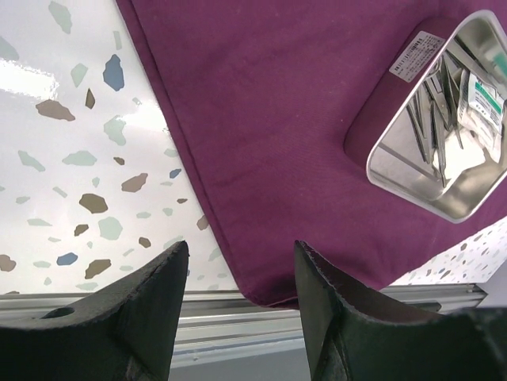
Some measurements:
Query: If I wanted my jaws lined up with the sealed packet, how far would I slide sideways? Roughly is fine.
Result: Right: 0.25 m.
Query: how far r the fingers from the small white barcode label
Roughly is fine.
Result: Approximately 0.22 m.
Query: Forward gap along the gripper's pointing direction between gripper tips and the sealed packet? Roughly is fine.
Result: Approximately 0.21 m.
